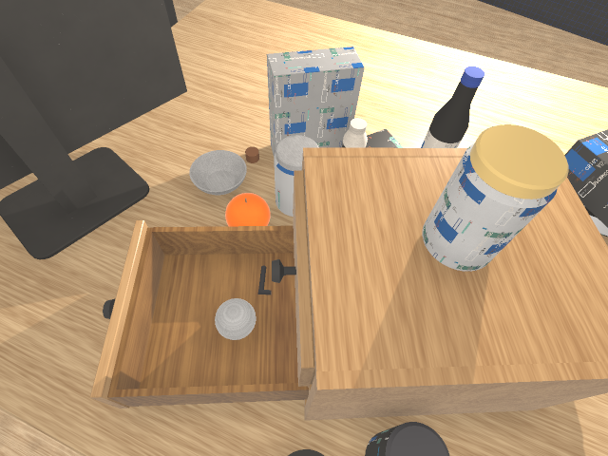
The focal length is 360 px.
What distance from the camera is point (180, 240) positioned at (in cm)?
55.7

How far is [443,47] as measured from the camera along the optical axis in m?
1.007

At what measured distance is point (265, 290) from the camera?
0.557 metres

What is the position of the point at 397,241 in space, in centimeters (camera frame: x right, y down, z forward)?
(9.8, 1.4, 37.8)

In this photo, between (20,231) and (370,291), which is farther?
(20,231)

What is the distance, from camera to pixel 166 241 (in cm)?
55.8

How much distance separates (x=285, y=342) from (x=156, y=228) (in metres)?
0.254

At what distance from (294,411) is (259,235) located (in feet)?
0.826

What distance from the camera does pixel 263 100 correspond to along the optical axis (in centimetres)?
84.8

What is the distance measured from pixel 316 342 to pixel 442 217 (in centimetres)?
16.0

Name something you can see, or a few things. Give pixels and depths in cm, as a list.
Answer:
- box [313, 94]: 61.1 cm
- bottle [454, 113]: 58.9 cm
- bowl [218, 172]: 71.2 cm
- ball [235, 319]: 48.1 cm

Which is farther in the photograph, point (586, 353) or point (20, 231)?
point (20, 231)

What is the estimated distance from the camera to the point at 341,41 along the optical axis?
1.003 meters

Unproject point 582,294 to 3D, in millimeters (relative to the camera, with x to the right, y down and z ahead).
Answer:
(273, 65, 354)

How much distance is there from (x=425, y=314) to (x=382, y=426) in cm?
23.6

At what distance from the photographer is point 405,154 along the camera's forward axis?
450mm

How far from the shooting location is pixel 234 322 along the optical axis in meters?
0.480

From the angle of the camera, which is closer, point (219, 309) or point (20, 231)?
point (219, 309)
